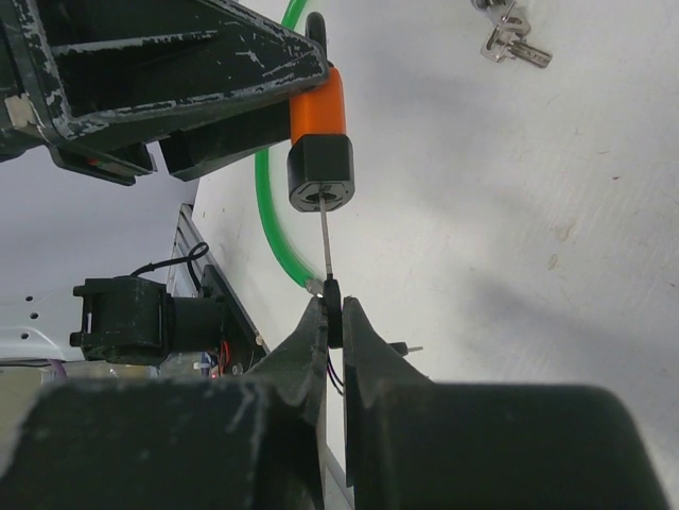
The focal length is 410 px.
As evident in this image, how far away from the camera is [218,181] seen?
558mm

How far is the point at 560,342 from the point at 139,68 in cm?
18.5

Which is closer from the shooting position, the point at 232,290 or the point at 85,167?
the point at 85,167

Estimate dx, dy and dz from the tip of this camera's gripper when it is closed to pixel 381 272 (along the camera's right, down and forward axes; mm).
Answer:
(27, -8, 117)

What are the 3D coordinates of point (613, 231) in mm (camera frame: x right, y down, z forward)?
(105, -10, 157)

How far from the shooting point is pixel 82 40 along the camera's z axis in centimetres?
12.6

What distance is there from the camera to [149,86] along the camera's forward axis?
0.128 m

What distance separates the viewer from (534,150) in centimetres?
18.7

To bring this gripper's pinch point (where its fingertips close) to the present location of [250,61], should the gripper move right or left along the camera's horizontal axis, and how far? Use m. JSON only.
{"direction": "left", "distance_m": 0.027}

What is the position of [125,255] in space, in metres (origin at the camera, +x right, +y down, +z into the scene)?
(-0.373, -0.004, 0.710)

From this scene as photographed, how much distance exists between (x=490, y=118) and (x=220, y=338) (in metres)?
0.368

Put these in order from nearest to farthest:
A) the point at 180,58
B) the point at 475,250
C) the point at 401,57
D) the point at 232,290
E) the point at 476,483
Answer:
the point at 476,483, the point at 180,58, the point at 475,250, the point at 401,57, the point at 232,290

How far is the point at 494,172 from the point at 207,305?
0.356 metres

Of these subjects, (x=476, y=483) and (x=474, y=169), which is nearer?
(x=476, y=483)

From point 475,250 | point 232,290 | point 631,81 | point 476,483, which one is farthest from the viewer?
point 232,290

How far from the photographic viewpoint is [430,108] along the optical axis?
24.3cm

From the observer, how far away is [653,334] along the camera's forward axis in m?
0.144

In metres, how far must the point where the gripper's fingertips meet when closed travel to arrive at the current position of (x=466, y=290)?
0.090

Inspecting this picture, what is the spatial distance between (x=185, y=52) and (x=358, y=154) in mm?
181

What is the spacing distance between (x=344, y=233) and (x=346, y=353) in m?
0.213

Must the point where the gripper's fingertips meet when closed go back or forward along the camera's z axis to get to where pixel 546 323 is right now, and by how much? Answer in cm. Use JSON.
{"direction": "forward", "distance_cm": 2.6}

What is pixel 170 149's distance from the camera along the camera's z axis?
0.184 m

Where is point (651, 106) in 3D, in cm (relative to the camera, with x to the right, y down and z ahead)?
(11.4, -5.5, 15.0)

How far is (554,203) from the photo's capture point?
0.177 meters

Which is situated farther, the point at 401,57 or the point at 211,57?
the point at 401,57

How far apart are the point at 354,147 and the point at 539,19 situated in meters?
0.142

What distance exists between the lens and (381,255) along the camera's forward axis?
0.268 m
